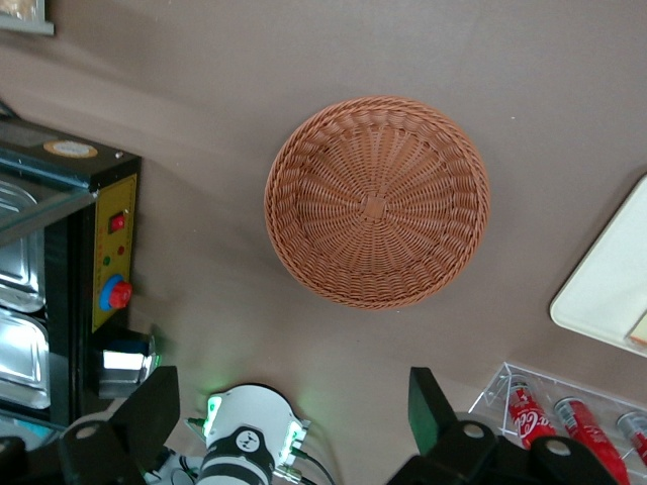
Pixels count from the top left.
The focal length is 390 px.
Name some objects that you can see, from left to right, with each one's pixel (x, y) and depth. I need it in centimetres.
1. round wicker basket: [372, 202], 55.0 cm
2. clear plastic container: [491, 404], 67.9 cm
3. red soda can: [531, 421], 58.1 cm
4. red soda can: [579, 422], 63.1 cm
5. white tray: [605, 297], 58.6 cm

